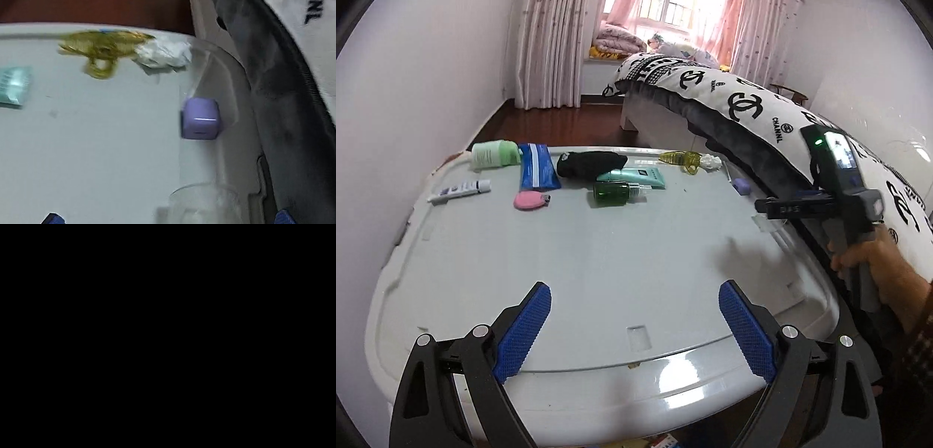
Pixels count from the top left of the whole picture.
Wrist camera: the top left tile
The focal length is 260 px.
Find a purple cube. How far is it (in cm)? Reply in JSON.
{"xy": [199, 118], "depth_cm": 21.6}
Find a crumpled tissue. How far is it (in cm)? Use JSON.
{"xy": [164, 53], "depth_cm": 24.8}
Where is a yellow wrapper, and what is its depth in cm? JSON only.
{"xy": [100, 48], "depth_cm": 25.3}
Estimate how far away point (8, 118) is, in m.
0.208
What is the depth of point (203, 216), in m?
0.182
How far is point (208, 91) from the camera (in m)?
0.252
